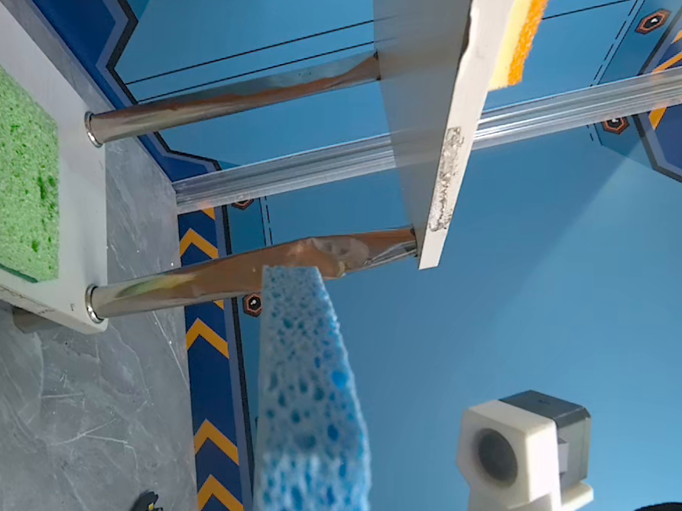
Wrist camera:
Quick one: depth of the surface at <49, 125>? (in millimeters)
About 360 mm
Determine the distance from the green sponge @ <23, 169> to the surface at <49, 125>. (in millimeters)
About 55 mm
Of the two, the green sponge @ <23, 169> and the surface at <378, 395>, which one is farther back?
The surface at <378, 395>
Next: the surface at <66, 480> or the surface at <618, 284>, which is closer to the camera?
The surface at <66, 480>
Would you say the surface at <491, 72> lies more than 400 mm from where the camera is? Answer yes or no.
No
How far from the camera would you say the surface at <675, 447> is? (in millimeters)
About 772 mm
